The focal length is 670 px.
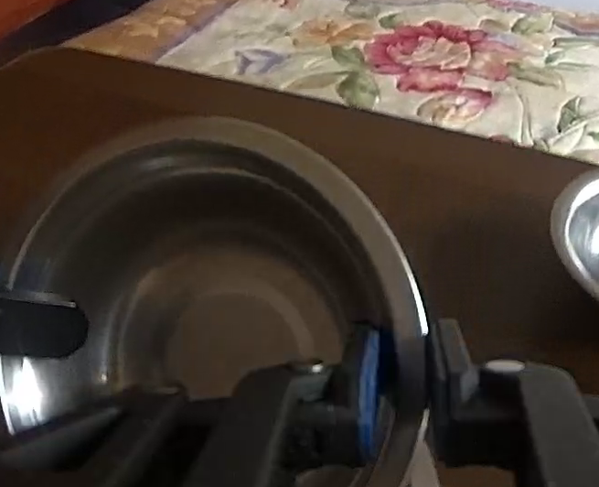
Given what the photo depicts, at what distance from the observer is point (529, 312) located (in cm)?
32.2

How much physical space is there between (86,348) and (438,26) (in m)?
1.162

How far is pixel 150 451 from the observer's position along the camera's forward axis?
0.266 feet

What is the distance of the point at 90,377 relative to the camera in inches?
7.46

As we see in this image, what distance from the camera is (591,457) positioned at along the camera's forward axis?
0.229ft

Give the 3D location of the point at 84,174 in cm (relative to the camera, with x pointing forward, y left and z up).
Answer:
(17.5, 5.8, 1.7)

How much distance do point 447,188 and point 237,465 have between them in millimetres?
347

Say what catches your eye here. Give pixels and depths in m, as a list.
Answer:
- floral cover (494,54): 1.109 m
- large steel bowl (217,272): 0.190 m
- dark brown table (473,161): 0.424 m

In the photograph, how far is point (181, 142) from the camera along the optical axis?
17.0 centimetres

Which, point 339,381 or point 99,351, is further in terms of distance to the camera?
point 99,351

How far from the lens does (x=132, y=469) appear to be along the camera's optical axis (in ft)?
0.248

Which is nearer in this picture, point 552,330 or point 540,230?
point 552,330

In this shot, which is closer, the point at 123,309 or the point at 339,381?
the point at 339,381

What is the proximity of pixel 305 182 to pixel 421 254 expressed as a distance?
0.710 feet

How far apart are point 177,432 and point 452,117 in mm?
930

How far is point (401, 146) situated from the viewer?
442 mm

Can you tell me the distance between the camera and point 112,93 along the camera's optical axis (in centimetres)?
53.1

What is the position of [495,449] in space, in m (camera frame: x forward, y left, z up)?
(0.097, -0.029, -0.032)
